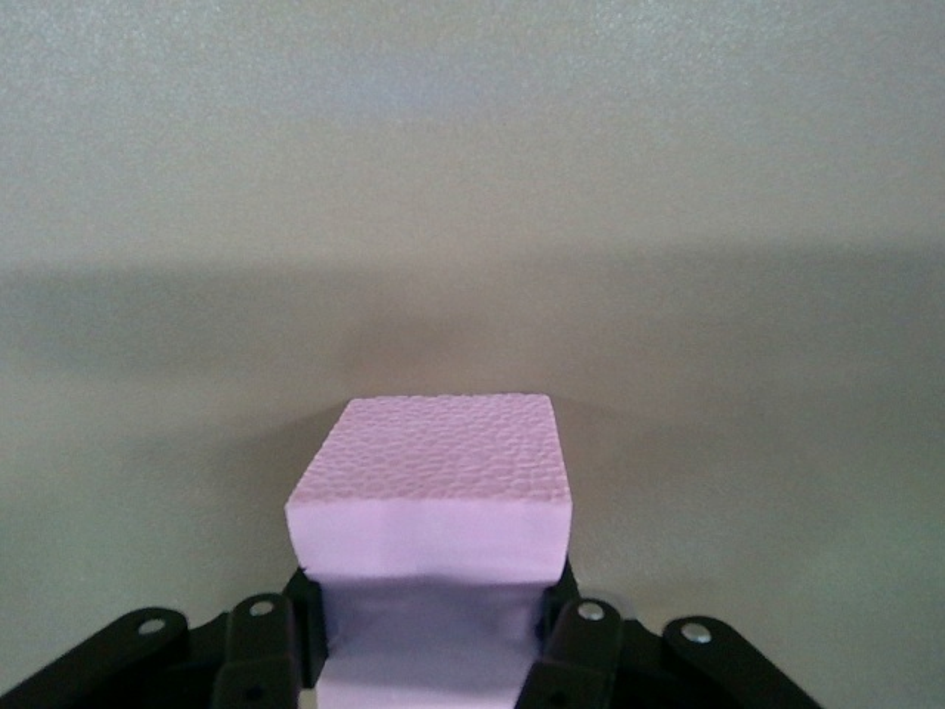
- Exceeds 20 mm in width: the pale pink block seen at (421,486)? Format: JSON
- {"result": true}
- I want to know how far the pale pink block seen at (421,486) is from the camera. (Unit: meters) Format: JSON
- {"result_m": 0.120}
